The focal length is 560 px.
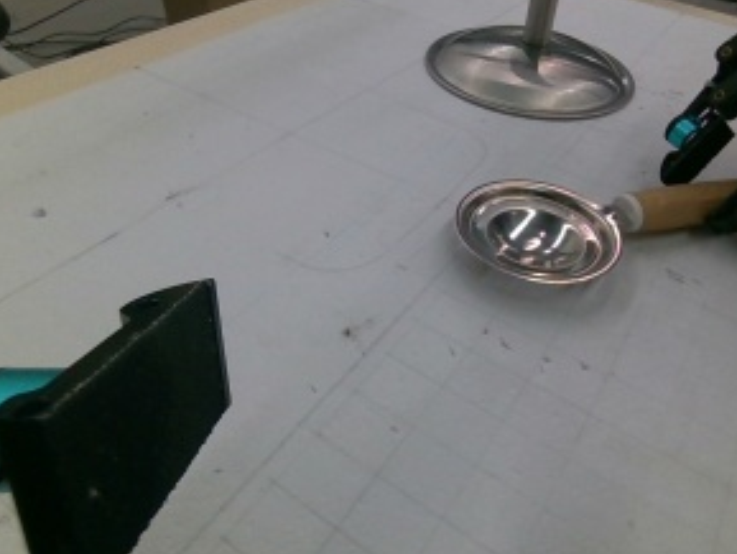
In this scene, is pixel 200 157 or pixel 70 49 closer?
pixel 200 157

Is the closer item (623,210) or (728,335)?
(728,335)

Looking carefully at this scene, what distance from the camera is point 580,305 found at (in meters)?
0.220

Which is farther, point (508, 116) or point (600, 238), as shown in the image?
point (508, 116)

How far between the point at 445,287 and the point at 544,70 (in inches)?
8.82

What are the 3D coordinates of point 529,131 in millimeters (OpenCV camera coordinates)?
(96, -87, 322)

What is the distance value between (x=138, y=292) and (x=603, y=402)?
17.9 centimetres

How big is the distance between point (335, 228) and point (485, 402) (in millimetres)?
109

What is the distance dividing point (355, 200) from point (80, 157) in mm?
141

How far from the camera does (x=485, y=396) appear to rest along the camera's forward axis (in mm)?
190

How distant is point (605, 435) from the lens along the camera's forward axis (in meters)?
0.178

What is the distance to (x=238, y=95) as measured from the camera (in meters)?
0.344

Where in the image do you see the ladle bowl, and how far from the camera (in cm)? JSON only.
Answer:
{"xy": [539, 228], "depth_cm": 24.2}

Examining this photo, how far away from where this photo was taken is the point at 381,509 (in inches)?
6.40

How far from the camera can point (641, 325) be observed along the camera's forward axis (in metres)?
0.212

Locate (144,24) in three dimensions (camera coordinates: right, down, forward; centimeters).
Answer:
(-75.9, -86.4, 198.1)

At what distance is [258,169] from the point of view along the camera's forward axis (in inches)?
11.33

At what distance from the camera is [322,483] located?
0.553ft
